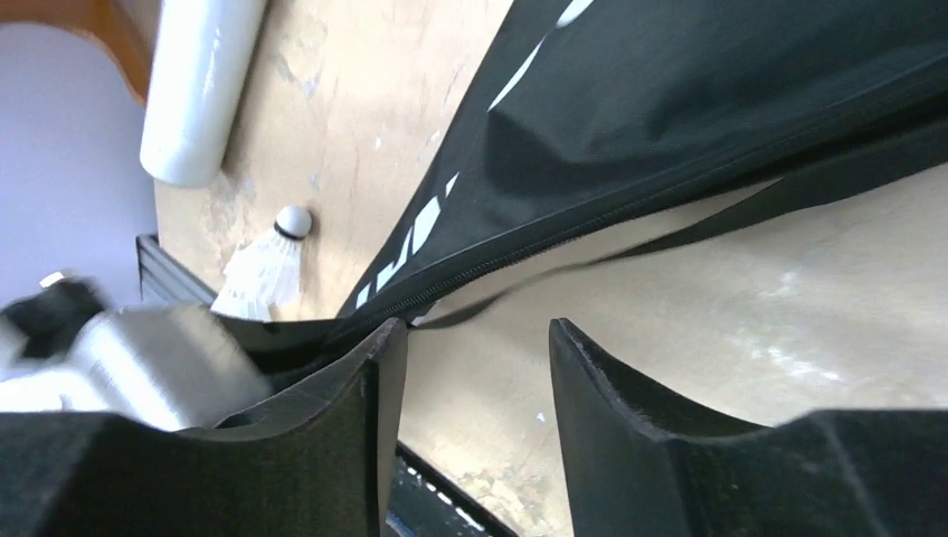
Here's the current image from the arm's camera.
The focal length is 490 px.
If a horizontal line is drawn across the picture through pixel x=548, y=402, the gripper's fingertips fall above it.
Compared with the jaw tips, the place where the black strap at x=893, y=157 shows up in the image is higher.
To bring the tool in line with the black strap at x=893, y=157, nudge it right.
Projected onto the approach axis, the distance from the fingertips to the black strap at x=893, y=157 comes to 5 centimeters.
